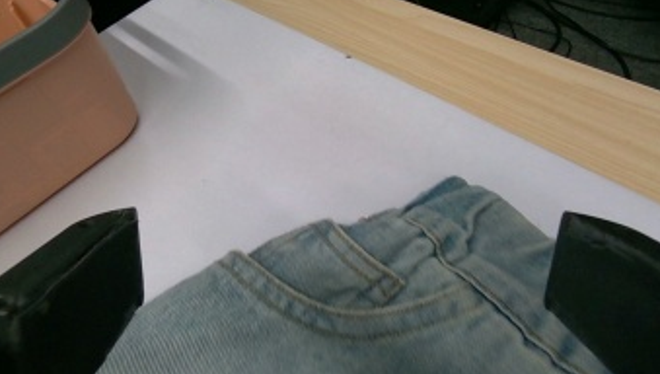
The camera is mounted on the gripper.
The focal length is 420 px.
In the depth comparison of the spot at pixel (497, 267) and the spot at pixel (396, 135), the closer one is the spot at pixel (497, 267).
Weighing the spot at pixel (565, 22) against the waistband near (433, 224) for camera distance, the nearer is the waistband near (433, 224).
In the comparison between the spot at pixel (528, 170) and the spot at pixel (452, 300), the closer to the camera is the spot at pixel (452, 300).
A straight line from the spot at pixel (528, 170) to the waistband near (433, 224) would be 0.078m long.
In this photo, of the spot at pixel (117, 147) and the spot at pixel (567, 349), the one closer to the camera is the spot at pixel (567, 349).
